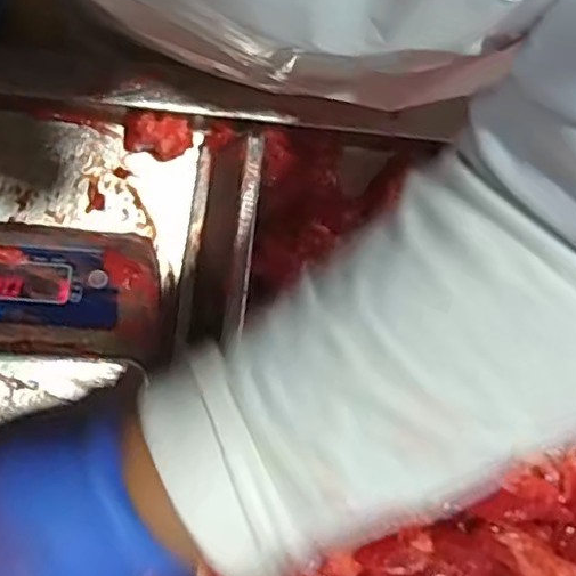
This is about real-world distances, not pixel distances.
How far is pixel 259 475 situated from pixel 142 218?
0.971 feet

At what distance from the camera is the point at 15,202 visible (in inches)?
19.72

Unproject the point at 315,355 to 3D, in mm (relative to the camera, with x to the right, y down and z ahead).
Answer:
(8, 22, 277)

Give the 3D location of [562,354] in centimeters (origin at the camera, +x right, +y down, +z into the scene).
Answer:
(8.2, 1.7, 25.2)

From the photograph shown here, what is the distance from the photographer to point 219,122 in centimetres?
51.6

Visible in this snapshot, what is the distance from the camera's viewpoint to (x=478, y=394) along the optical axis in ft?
0.843

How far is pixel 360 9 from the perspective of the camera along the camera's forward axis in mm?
228

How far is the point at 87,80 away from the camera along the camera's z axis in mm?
483

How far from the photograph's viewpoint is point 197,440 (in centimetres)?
27.4

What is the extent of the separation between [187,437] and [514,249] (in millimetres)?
132

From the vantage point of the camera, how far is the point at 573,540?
1.581 feet

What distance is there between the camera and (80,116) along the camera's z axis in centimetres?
50.5

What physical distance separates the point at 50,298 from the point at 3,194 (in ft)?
0.358

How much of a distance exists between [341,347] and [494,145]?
89mm

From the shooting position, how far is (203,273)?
508 mm

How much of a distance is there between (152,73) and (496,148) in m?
0.296

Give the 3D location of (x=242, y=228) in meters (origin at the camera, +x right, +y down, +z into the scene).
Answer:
(-0.032, -0.042, 0.483)

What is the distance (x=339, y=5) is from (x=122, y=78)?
29.3 cm
